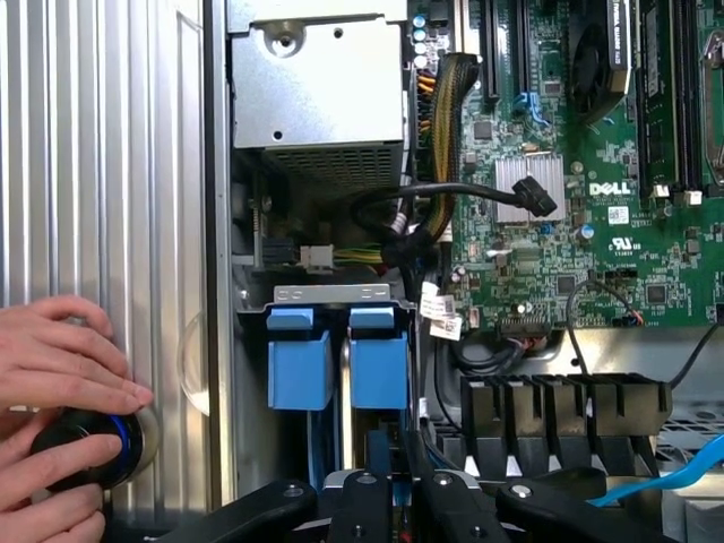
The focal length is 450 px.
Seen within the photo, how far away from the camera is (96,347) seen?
303mm

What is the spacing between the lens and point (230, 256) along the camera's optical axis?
0.536 feet

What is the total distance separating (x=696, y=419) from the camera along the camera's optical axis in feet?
0.976

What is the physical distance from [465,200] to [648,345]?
6.51 inches

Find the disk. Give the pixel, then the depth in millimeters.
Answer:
[378, 364], 169 millimeters

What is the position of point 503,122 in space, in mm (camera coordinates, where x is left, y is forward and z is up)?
(-98, 303, 105)

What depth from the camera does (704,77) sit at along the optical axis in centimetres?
29.3

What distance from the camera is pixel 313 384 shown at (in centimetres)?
17.0

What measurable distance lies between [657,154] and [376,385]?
0.806 ft

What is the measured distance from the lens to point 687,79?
0.944 ft

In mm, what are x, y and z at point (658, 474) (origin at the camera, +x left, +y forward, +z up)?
(-147, 217, -97)

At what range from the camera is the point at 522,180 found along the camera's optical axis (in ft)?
0.807

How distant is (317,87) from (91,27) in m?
0.302

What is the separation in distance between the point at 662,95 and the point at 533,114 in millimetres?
77

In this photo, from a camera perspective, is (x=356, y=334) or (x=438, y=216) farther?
(x=438, y=216)

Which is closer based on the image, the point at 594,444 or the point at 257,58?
the point at 257,58

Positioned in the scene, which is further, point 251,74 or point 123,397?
point 123,397

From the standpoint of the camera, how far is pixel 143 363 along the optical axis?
0.342m
